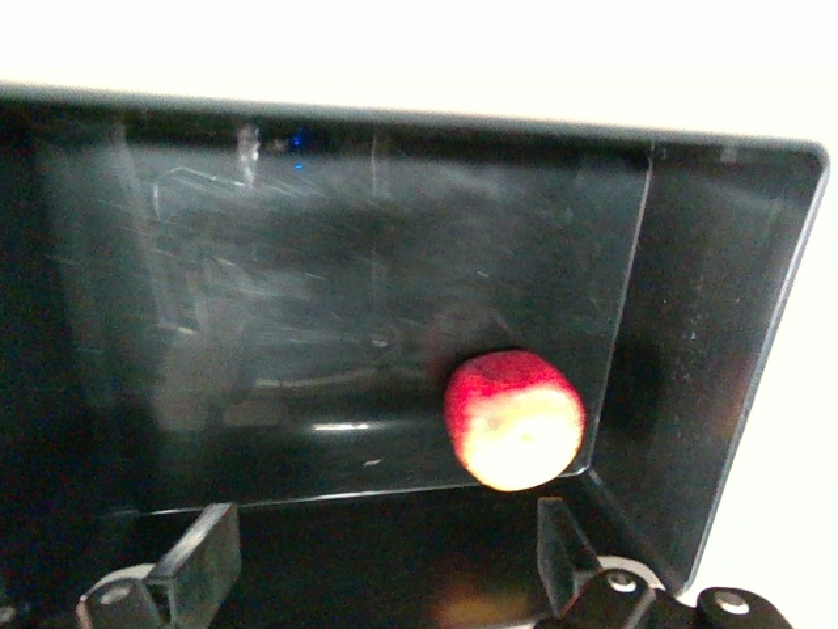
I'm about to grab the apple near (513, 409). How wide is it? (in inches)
3
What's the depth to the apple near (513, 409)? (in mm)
259
